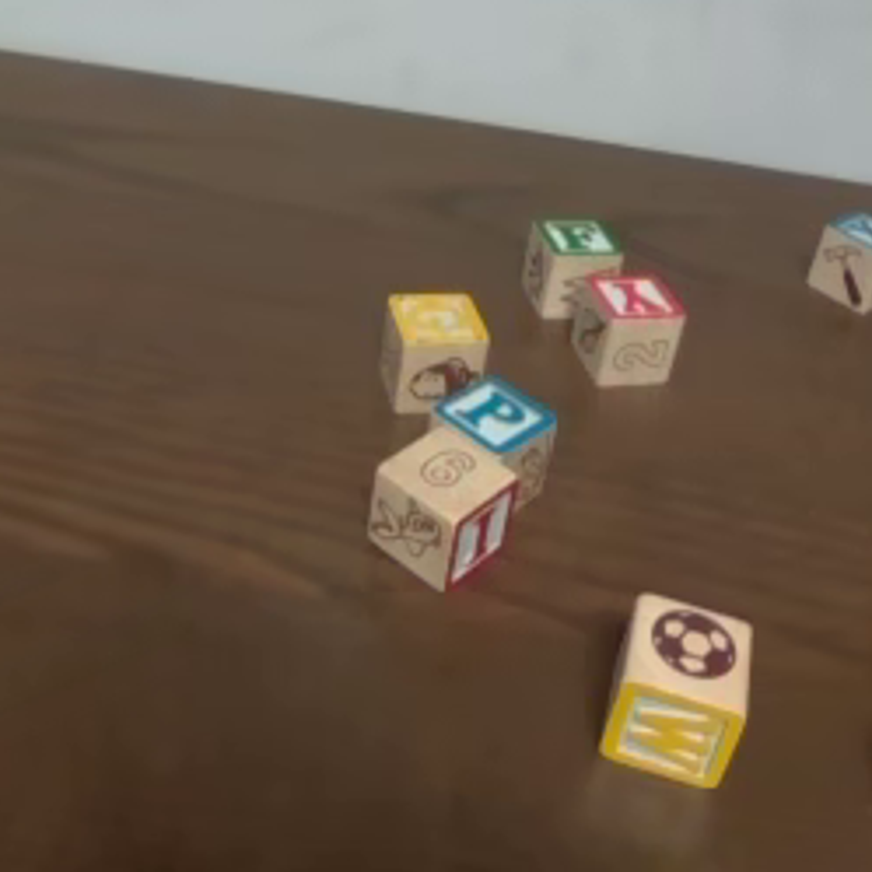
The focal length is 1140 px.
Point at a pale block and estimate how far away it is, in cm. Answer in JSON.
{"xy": [684, 649], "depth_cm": 28.0}
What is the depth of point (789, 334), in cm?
47.4
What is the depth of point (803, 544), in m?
0.36
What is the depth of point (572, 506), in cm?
36.7
